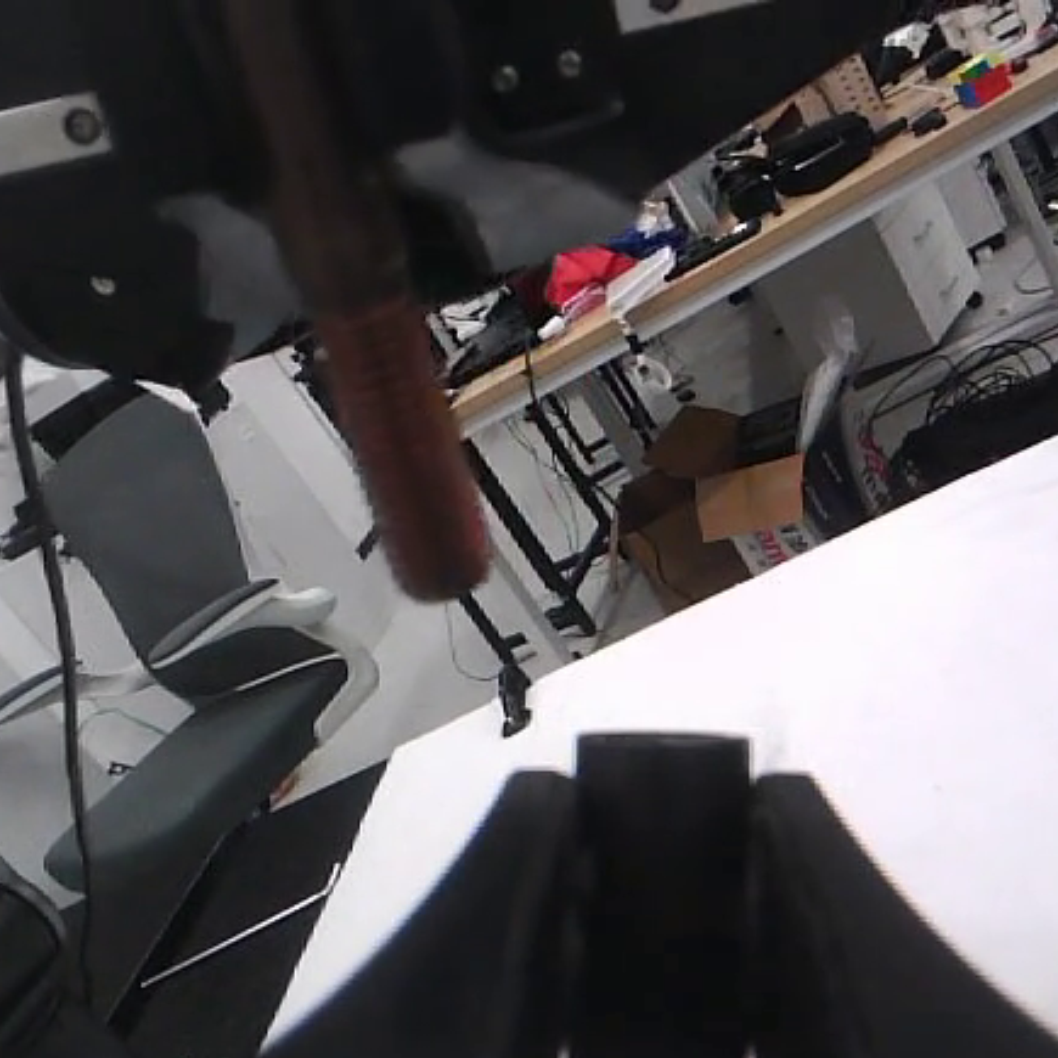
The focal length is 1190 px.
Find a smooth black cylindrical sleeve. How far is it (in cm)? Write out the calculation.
Pixel: (660, 935)
Opposite edges: (579, 923), (747, 927)
Span in pixels = sqrt((747 - 579)**2 + (927 - 923)**2) = 168 px
True span ~ 1.5 cm
Distance from the camera = focal length * true span / span in pixels = 1190 * 1.5 / 168 = 10.6 cm
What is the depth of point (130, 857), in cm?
186.9
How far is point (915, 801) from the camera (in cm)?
51.3
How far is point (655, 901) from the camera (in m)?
0.109
